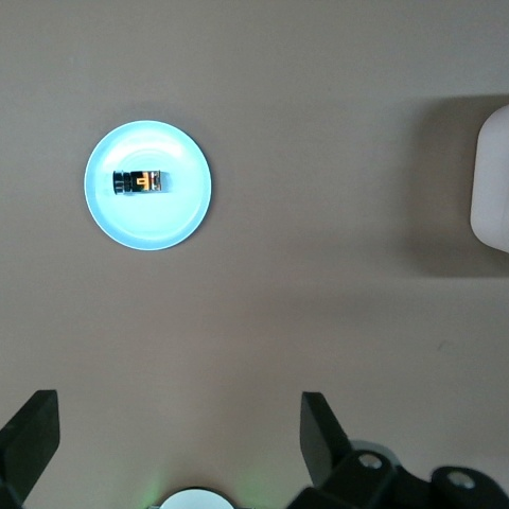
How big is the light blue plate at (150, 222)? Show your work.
Physical size ≈ 18.5 cm
Opposite edges: (147, 121), (147, 249)
Apparent size = 249 − 121 = 128 px
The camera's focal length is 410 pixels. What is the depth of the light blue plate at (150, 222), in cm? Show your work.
Depth = focal length × physical size ÷ apparent size = 410 × 18.5 ÷ 128 = 59.3 cm
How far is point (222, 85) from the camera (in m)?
0.581
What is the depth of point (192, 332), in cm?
65.1
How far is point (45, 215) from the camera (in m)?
0.629
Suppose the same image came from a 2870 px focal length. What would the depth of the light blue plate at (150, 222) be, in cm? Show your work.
Depth = focal length × physical size ÷ apparent size = 2870 × 18.5 ÷ 128 = 414.8 cm
